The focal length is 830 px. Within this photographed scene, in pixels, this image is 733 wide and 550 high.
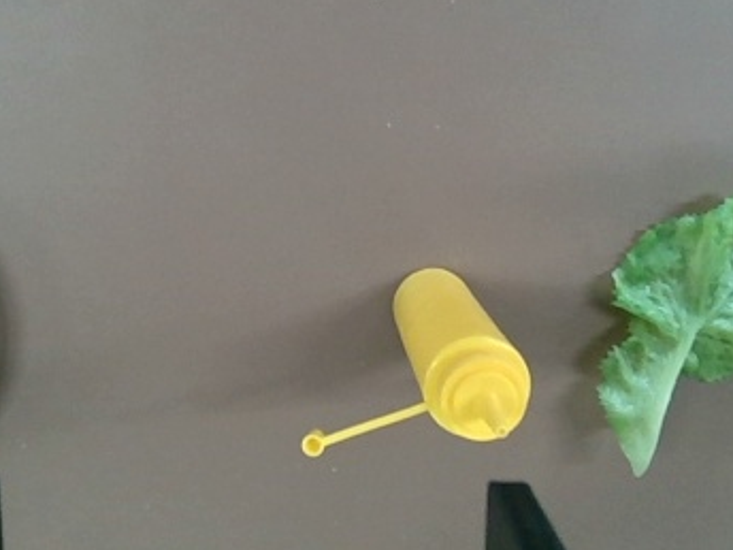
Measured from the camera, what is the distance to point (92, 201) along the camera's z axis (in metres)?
0.485

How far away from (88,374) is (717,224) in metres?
0.388

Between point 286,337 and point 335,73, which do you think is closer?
point 335,73

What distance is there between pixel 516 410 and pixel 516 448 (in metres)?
0.175

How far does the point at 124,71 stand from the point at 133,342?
0.166 metres

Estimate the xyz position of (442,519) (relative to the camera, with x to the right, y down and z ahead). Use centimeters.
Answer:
(4.7, 15.5, 54.7)

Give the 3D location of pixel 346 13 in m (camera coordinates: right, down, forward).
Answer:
(-0.012, -0.152, 0.470)

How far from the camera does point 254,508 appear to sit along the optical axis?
53.7cm

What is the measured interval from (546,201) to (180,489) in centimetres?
29.1

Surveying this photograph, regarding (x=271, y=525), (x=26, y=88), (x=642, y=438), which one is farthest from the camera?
(x=271, y=525)

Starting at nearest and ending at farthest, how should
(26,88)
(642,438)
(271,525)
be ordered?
(26,88) → (642,438) → (271,525)

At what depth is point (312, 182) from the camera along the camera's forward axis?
0.491 m

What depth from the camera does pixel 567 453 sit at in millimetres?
543

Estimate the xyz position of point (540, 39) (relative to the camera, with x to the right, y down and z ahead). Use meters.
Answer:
(0.101, -0.139, 0.481)

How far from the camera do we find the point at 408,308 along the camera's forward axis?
0.467 m

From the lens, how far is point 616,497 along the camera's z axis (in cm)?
55.2

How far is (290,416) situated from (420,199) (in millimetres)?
158

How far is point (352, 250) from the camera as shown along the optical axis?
0.503m

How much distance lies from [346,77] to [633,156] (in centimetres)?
17.9

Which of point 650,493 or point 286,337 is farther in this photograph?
point 650,493

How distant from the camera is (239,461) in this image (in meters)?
0.529

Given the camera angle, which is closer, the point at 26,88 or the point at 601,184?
the point at 26,88

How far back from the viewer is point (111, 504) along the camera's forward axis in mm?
530
